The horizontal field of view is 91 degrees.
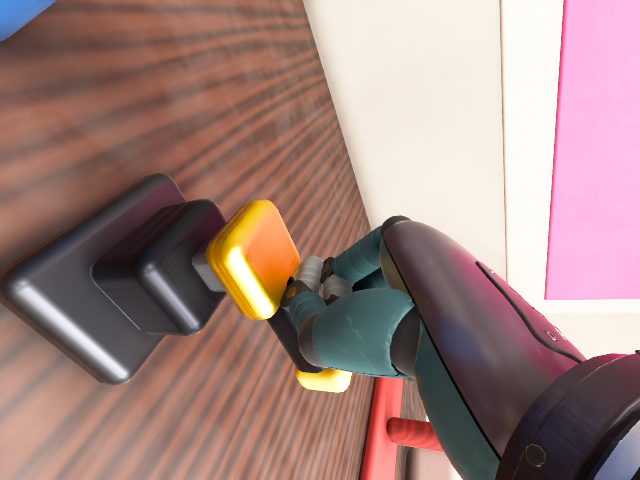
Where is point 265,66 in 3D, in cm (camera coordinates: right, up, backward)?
(-7.1, 22.7, -40.6)

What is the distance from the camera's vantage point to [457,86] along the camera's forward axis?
0.56 metres

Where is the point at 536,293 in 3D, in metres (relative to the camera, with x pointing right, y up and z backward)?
(0.536, -0.132, -0.770)

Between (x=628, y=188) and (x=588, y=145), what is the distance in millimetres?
120

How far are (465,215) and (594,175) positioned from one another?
22.8 centimetres

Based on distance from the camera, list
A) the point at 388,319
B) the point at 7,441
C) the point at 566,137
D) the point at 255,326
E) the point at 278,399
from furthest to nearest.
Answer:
the point at 566,137 → the point at 278,399 → the point at 255,326 → the point at 7,441 → the point at 388,319

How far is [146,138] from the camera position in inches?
9.39

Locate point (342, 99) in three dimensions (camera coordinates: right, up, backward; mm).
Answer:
(45, 282, -625)

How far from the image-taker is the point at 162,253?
155 mm

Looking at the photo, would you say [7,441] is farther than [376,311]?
Yes

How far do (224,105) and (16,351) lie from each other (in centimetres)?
26.4

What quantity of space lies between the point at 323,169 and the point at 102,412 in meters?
0.45

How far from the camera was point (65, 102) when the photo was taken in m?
0.19

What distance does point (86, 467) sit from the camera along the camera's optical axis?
182 mm

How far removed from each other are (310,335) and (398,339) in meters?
0.04

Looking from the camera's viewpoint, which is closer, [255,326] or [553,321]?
[255,326]

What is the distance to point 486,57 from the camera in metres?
0.52

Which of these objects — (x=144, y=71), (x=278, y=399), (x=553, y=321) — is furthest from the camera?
(x=553, y=321)

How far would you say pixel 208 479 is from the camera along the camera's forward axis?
0.26 m

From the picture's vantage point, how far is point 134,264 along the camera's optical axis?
14.9 centimetres

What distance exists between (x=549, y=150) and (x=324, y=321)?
651mm

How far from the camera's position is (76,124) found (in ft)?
0.64

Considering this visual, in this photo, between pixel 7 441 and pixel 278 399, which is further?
pixel 278 399
